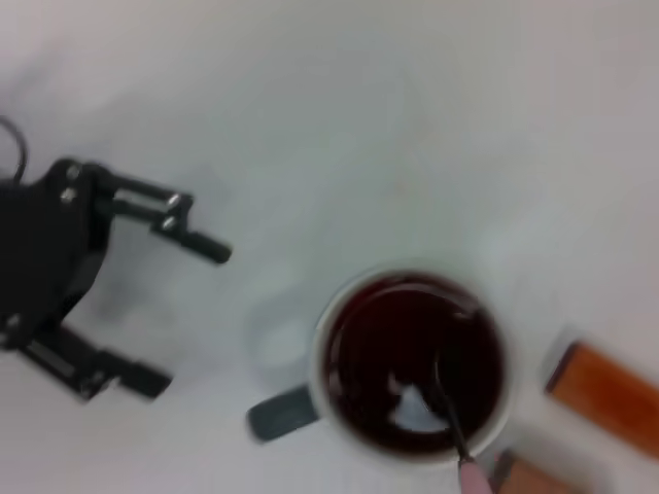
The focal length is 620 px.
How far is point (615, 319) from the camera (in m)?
0.316
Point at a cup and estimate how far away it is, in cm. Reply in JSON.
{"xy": [305, 412], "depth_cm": 30.8}
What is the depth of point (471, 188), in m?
0.335
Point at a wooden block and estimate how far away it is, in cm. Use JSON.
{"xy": [589, 383], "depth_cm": 30.0}
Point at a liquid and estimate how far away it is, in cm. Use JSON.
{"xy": [406, 321], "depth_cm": 27.4}
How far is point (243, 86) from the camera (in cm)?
35.6
